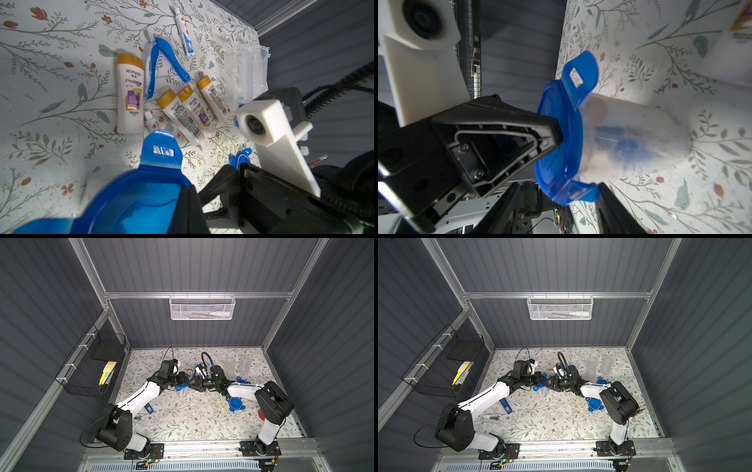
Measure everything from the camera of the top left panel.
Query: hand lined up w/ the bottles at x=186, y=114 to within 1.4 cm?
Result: no
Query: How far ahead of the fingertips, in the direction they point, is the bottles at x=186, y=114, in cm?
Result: The axial distance from the jaws to the bottles at x=186, y=114 is 17.2 cm.
